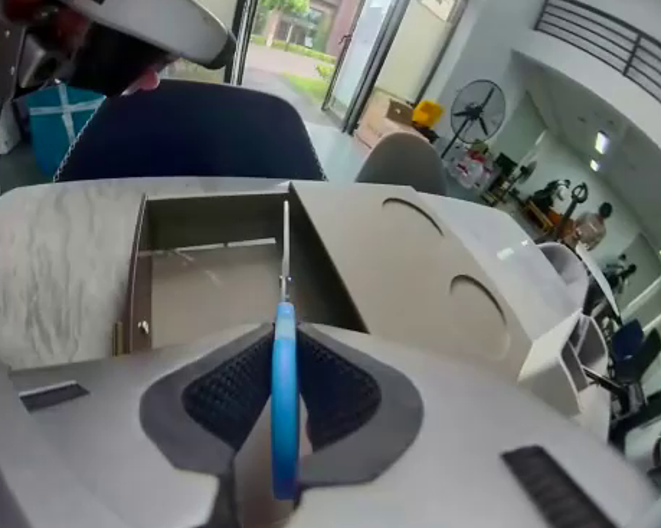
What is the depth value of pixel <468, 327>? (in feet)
Its depth is about 0.6 feet.

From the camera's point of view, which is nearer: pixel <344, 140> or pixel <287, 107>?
That would be pixel <287, 107>.

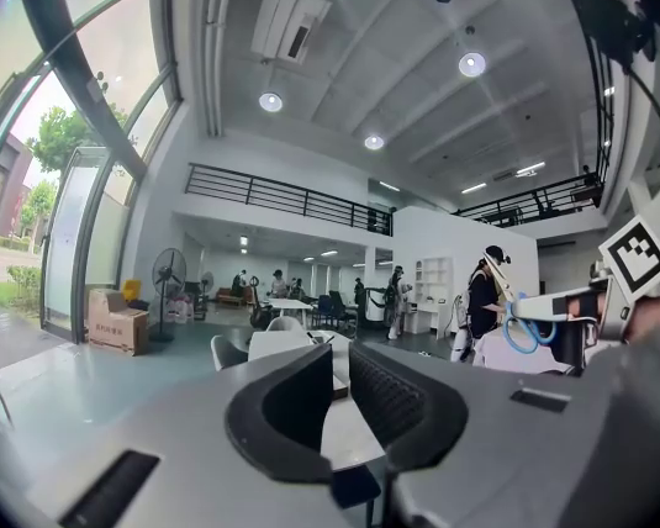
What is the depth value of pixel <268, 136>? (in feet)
Its depth is about 14.2 feet.

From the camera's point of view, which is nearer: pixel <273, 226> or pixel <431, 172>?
That would be pixel <273, 226>.

